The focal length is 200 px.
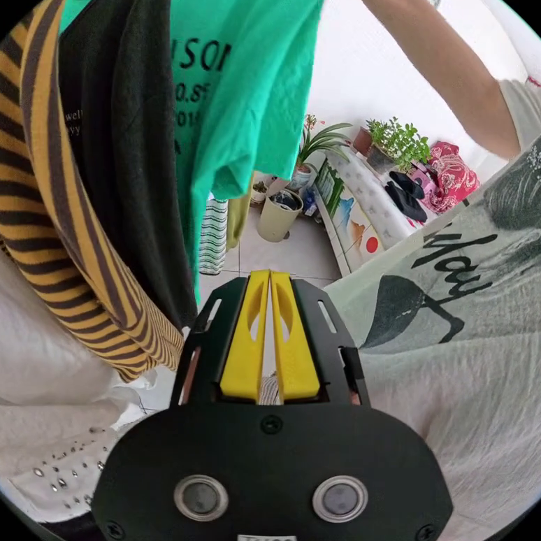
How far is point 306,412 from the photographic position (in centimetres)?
4.8

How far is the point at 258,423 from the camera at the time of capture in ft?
0.150

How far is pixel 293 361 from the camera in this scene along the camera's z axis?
0.070 meters

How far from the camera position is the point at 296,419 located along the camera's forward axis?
0.153 ft

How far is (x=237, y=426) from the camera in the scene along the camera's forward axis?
4.5 centimetres

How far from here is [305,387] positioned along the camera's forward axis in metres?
0.061

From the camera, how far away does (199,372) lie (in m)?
0.064

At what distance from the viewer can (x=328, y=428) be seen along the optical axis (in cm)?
4.4

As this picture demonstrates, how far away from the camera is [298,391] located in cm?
6.0
